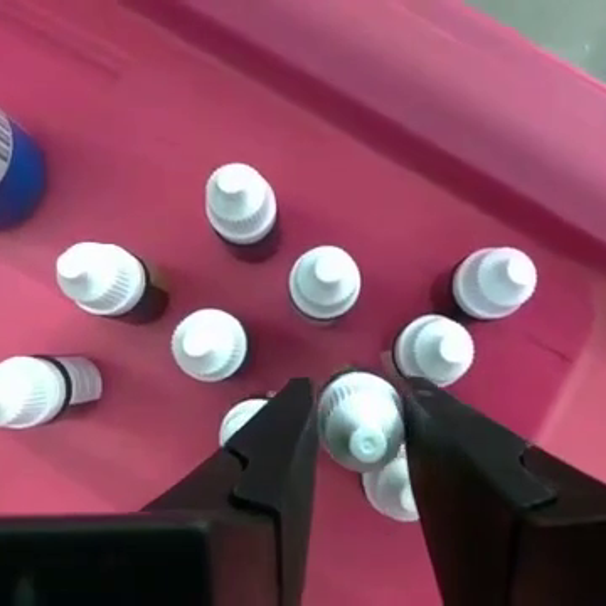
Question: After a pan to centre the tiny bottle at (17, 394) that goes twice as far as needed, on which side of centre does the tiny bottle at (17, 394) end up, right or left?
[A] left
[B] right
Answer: [B] right

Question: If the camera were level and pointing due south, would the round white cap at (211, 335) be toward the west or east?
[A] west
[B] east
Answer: [B] east

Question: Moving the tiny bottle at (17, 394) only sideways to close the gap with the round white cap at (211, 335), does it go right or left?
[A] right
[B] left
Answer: [A] right

